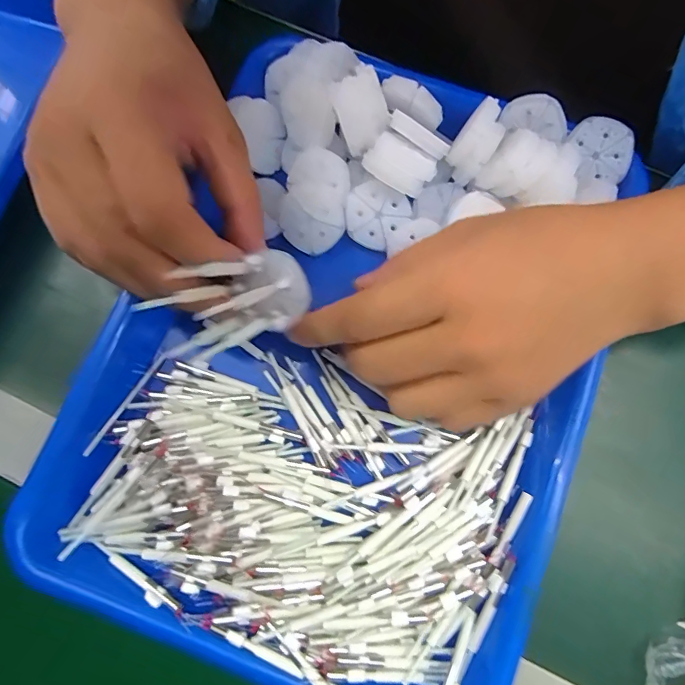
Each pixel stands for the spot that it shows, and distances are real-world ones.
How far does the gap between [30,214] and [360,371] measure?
23.9 centimetres

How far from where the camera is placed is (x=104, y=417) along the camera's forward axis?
239 millimetres

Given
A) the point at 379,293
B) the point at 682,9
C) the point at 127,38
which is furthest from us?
the point at 682,9

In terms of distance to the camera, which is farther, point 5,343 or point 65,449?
point 5,343

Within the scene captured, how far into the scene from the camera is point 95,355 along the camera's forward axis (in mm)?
234

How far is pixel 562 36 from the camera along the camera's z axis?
10.89 inches

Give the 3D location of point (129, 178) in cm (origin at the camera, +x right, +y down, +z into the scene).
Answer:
(-8.1, -6.1, 17.9)

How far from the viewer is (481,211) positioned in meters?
0.251

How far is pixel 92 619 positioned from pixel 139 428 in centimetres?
65.5

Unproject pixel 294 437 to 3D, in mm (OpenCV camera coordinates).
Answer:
(-25, 53, 234)

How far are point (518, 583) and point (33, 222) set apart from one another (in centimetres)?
34.9

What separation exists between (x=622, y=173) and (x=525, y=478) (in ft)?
0.593

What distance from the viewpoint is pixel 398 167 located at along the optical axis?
0.833 feet

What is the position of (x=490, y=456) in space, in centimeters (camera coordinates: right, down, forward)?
(7.9, 6.1, 21.9)

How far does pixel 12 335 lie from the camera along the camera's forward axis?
278mm

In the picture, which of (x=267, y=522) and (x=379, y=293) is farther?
(x=267, y=522)

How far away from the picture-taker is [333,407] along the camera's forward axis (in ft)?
0.787

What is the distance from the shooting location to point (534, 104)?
24.2 cm

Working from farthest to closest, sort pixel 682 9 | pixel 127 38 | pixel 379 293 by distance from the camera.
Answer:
pixel 682 9 > pixel 127 38 > pixel 379 293

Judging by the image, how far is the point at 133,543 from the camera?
21.7cm

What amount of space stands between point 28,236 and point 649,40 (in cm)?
39.0
